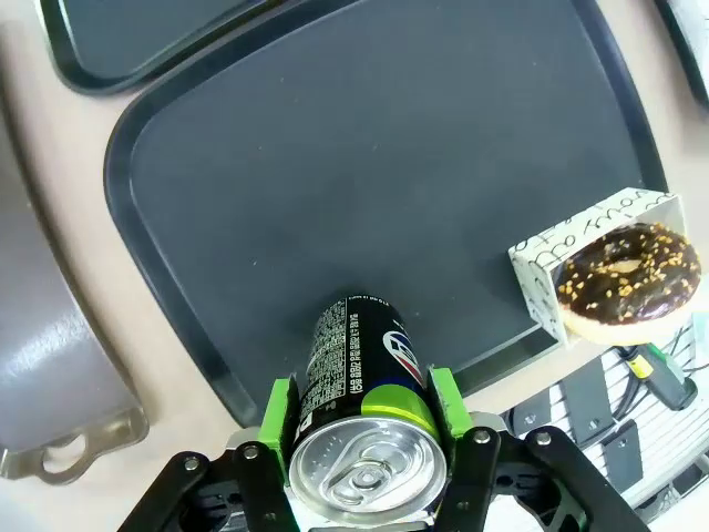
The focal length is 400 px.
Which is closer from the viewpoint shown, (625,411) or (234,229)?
(234,229)

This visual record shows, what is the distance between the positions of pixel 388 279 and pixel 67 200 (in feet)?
0.74

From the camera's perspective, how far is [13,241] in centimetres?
22.8

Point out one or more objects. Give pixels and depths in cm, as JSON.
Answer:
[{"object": "dark Pepsi drink can", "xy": [360, 378], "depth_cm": 13.8}, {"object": "chocolate donut", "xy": [626, 278], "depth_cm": 16.9}]

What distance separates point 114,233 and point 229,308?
0.308 feet

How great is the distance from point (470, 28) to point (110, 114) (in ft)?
0.76

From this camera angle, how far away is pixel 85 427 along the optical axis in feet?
0.88

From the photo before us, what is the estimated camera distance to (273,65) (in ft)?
0.69

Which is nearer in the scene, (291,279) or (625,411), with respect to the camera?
(291,279)

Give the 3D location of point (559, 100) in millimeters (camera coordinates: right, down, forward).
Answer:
(130, -108, 215)

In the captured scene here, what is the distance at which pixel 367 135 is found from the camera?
221 millimetres

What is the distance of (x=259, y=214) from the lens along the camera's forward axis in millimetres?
231

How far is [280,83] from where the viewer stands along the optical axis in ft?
0.70

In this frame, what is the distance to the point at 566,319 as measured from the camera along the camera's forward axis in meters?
0.19

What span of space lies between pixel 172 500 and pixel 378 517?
6.8cm

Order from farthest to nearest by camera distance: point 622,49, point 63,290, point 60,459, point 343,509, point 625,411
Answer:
point 625,411, point 60,459, point 63,290, point 622,49, point 343,509

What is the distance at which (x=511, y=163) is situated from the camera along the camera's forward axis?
0.23 meters

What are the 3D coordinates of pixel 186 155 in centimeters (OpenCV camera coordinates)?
(-10.1, -6.9, 22.0)
